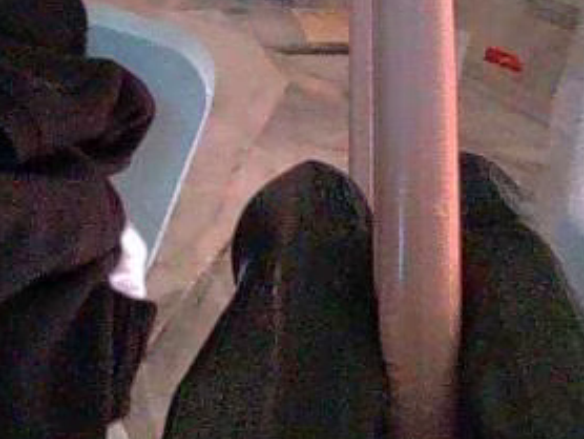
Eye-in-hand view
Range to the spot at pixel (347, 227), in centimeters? 7.9 cm
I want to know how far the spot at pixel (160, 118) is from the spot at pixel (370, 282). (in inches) 16.5 in
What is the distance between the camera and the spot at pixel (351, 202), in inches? 3.3 in
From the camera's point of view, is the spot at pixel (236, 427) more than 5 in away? no
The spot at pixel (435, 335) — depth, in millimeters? 67 mm
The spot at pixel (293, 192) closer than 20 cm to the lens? yes
